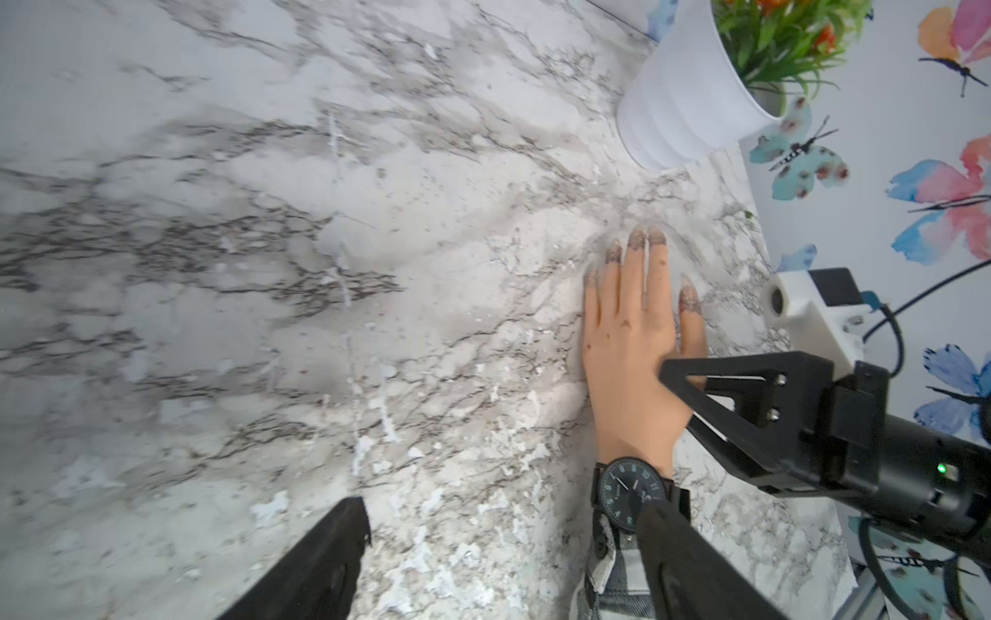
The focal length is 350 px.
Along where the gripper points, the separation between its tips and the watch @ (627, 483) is 8.8 centimeters.
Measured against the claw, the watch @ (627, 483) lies right.
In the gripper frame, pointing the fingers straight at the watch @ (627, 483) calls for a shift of 8.1 centimeters right and 9.8 centimeters down.
